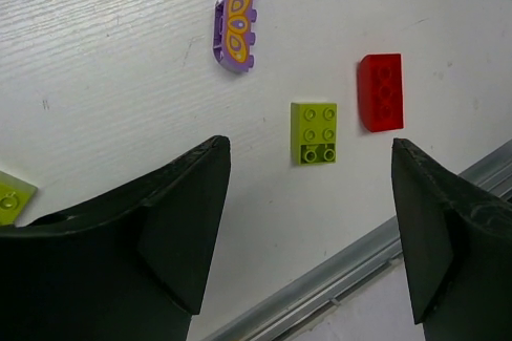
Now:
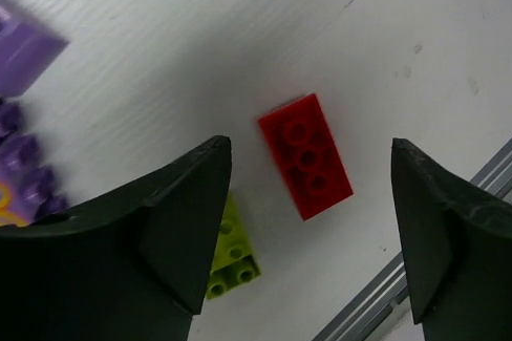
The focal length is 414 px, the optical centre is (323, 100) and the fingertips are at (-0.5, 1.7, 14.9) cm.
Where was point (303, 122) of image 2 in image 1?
[390, 68]
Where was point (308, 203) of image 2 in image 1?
[377, 122]
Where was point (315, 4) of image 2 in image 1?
[403, 13]
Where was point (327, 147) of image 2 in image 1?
[397, 91]
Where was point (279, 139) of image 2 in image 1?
[374, 72]
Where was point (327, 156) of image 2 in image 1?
[396, 97]
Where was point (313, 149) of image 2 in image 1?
[389, 88]
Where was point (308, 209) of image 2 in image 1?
[376, 126]
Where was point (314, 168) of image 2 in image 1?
[386, 100]
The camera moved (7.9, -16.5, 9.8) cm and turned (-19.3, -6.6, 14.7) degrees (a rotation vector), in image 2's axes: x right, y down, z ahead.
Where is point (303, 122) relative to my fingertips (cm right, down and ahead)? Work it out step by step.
Match in image 1: (390, 68)
Lens distortion: small
Without the rotation = (390, 68) rotated by (19.3, 6.6, -14.7) degrees = (418, -109)
Parallax in y = -109 - 122 = -231 px
Pixels from centre = -109 - 100 = -209 px
Depth = (focal length * move down - pixels from centre * move ahead) / parallax = (414 * (-16.5) - (-209) * 9.8) / (-231) = (-6831 - (-2048.2)) / (-231) = -4782.8 / (-231) = 20.7 cm
Right of the camera = (x - centre x) * depth / focal length = (303 - 323) * 20.7 / 414 = -1.0 cm
Down from the camera = (y - centre y) * depth / focal length = (122 - 100) * 20.7 / 414 = 1.1 cm
Offset = (right, down, depth) - fingertips = (-1.0, 1.1, 20.7) - (-0.5, 1.7, 14.9) = (-0.5, -0.6, 5.8) cm
If I closed now, would that point be between the fingertips? no
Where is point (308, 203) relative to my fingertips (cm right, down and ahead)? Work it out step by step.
Match in image 1: (377, 122)
Lens distortion: small
Without the rotation = (377, 122) rotated by (19.3, 6.6, -14.7) degrees = (415, -43)
Parallax in y = -43 - 203 = -246 px
Pixels from centre = -43 - 100 = -143 px
Depth = (focal length * move down - pixels from centre * move ahead) / parallax = (414 * (-16.5) - (-143) * 9.8) / (-246) = (-6831 - (-1401.4)) / (-246) = -5429.6 / (-246) = 22.1 cm
Right of the camera = (x - centre x) * depth / focal length = (308 - 323) * 22.1 / 414 = -0.8 cm
Down from the camera = (y - centre y) * depth / focal length = (203 - 100) * 22.1 / 414 = 5.5 cm
Offset = (right, down, depth) - fingertips = (-0.8, 5.5, 22.1) - (-0.5, 1.7, 14.9) = (-0.3, 3.8, 7.2) cm
If I closed now, would that point be between the fingertips? no
